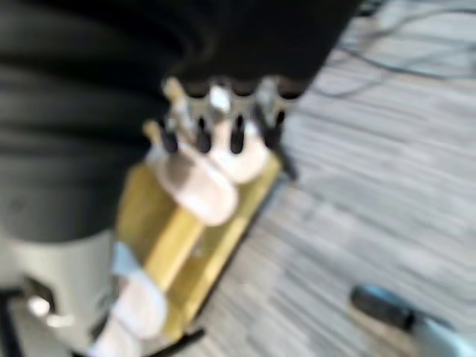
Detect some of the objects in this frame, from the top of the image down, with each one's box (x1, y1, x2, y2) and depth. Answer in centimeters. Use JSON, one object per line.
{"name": "white slipper", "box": [146, 141, 238, 226], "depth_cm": 44.5}
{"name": "white slipper", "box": [112, 242, 167, 339], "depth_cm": 43.7}

